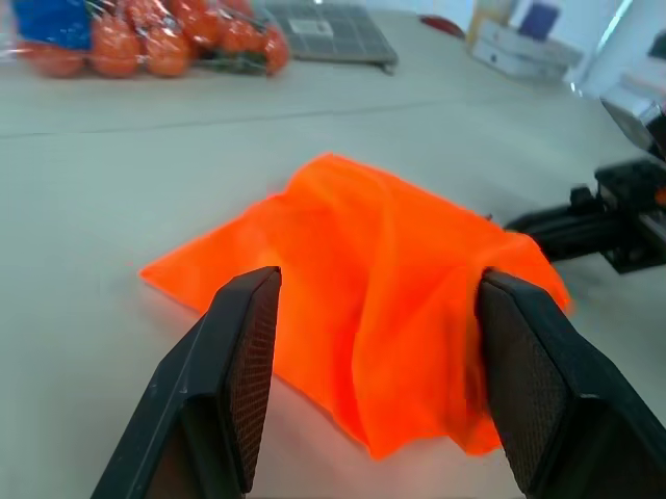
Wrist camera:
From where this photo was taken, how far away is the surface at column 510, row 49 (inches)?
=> I'd say 25.7 inches.
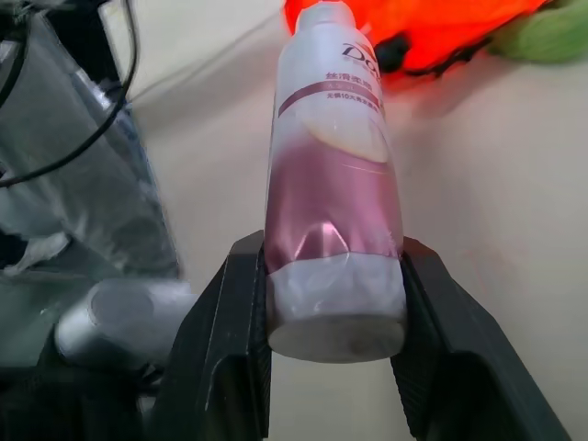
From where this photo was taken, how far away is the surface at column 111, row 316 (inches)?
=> I'd say 13.2 inches.
